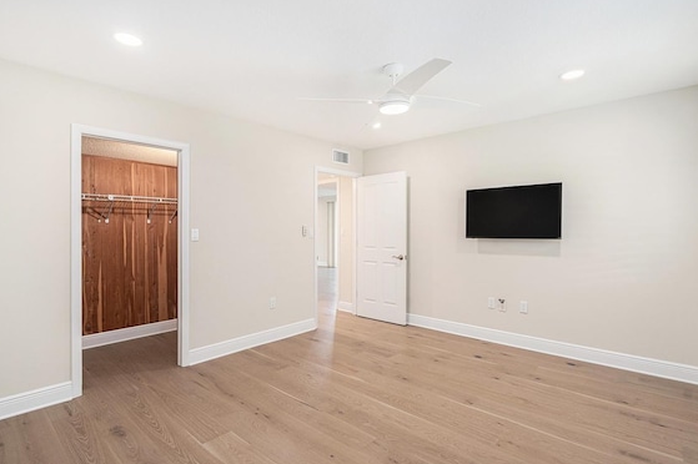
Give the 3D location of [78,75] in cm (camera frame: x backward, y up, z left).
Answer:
(-291, 125, 216)

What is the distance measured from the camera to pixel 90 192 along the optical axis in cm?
429

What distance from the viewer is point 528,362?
12.2 feet

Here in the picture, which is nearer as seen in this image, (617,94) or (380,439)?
(380,439)

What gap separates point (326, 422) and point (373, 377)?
2.78 feet

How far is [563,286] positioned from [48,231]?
475 cm

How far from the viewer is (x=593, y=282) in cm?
369

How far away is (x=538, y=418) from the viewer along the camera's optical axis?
8.61 ft

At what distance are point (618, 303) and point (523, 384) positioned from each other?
1317 mm

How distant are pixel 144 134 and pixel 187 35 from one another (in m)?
1.37

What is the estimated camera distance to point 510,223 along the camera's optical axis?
13.7 ft

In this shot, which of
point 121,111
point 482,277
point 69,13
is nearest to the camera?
point 69,13

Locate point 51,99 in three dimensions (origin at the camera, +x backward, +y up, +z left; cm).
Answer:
(-284, 103, 231)

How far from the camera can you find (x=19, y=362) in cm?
271

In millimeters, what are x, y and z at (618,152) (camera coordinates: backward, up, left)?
(-3551, 770, -2621)

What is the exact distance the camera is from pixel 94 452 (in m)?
2.24

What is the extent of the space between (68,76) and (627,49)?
13.7ft

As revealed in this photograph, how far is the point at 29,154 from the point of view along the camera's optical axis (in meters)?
2.74

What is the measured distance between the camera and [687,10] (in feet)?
6.78

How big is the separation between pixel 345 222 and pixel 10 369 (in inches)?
172

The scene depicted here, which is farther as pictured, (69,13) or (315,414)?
(315,414)

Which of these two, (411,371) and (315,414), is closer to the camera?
(315,414)

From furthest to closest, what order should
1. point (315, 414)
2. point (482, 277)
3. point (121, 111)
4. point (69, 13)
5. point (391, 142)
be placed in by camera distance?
point (391, 142), point (482, 277), point (121, 111), point (315, 414), point (69, 13)
